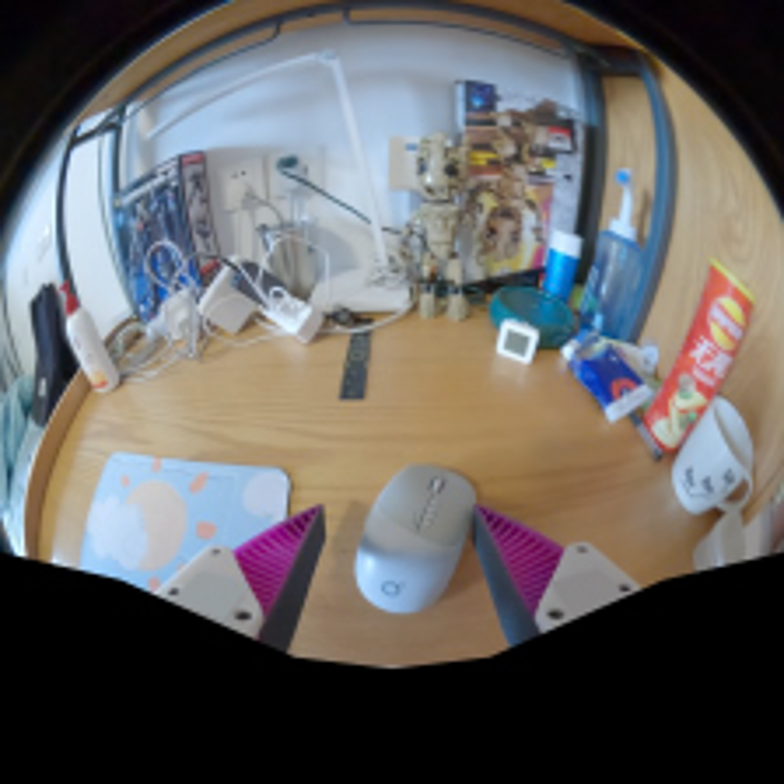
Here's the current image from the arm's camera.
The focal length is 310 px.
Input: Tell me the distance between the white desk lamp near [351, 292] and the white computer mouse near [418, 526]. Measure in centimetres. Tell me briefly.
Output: Just about 34.4 centimetres.
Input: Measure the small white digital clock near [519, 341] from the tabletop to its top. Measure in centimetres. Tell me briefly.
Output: I'd say 4.4 centimetres.
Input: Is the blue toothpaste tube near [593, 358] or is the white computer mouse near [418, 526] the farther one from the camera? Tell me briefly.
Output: The blue toothpaste tube.
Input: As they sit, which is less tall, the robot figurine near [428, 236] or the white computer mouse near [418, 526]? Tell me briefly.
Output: The white computer mouse is less tall.
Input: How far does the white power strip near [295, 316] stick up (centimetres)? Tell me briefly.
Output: Its top is 5.0 centimetres up.
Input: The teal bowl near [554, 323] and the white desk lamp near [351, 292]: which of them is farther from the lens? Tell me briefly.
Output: The white desk lamp sits farther back.
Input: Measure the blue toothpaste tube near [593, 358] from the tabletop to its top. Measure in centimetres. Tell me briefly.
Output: Its top is 3.0 centimetres up.
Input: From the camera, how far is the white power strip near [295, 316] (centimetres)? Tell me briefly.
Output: Maybe 34.8 centimetres.
